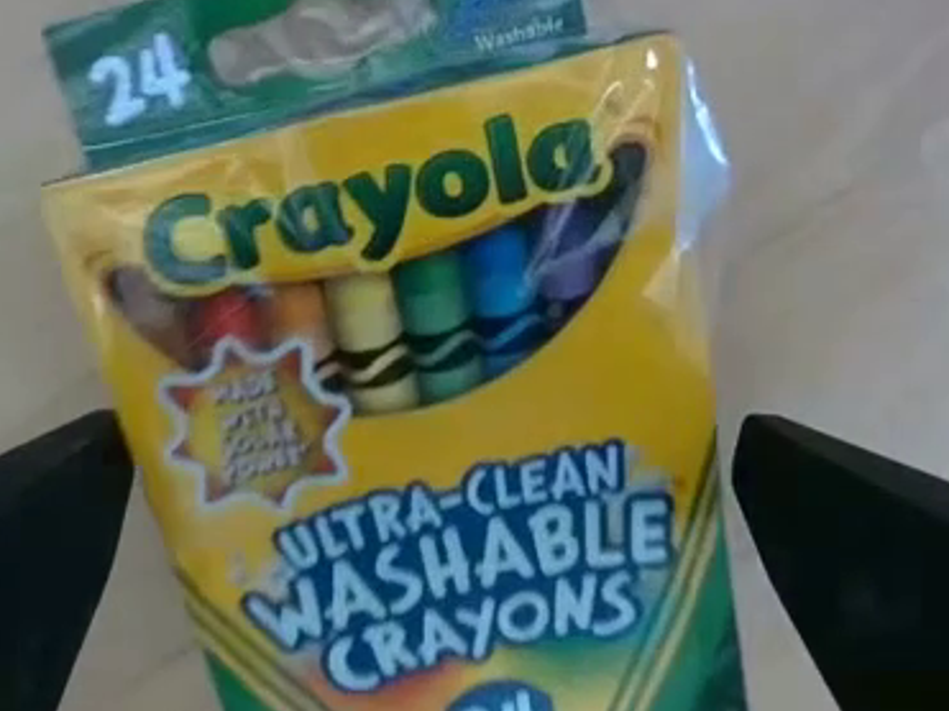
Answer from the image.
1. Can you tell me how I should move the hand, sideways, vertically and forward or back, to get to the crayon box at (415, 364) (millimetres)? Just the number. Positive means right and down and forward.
-3, -18, -8
